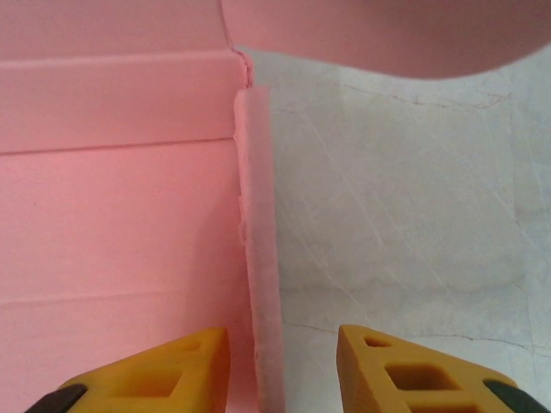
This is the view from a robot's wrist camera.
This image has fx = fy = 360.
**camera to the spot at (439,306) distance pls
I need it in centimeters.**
11.6 centimeters

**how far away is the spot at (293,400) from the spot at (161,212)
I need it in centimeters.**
7.3 centimeters

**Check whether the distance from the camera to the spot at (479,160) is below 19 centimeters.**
Yes

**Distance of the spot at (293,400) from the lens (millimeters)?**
114 millimeters

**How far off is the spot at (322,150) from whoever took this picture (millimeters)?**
110 millimeters

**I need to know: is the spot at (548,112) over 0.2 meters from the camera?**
No

